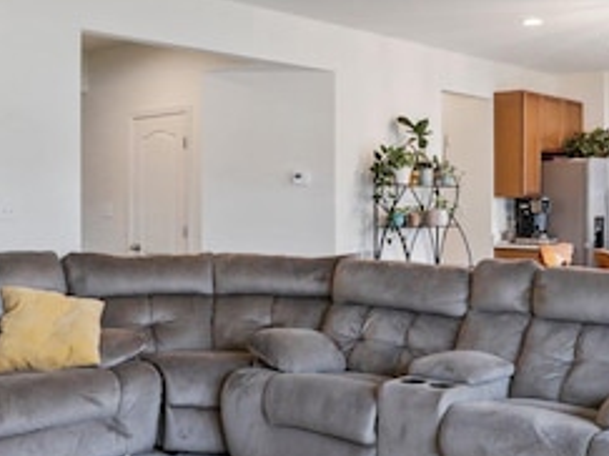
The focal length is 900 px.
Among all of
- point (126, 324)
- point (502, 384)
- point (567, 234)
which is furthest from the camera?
point (567, 234)

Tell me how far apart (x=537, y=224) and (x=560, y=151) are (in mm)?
814

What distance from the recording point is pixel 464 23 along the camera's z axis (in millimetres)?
7019

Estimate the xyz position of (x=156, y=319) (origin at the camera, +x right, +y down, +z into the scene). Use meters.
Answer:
(-0.83, 0.51, 4.96)

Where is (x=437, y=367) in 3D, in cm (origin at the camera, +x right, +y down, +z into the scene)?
(56, 59, 385)

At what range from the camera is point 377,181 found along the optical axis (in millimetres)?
7367

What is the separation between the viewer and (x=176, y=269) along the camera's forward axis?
5103 millimetres

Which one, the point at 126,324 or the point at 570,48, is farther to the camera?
the point at 570,48

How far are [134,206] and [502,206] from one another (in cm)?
394

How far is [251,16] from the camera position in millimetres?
6412

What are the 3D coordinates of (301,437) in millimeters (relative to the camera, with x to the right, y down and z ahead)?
(-17, 945, 4054)

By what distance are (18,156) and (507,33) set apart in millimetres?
4209

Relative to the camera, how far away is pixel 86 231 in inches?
323

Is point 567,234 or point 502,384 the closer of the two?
point 502,384

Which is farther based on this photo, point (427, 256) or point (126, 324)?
point (427, 256)

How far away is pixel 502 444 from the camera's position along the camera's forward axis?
3372 mm

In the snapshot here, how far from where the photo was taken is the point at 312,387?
4.04 meters

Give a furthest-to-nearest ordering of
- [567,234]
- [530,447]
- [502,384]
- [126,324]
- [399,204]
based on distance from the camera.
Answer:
1. [567,234]
2. [399,204]
3. [126,324]
4. [502,384]
5. [530,447]

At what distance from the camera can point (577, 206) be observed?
29.5ft

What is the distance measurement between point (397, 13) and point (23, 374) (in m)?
3.96

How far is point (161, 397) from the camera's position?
444 cm

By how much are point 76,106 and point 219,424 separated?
2.20 meters

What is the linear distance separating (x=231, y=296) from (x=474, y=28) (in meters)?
3.40
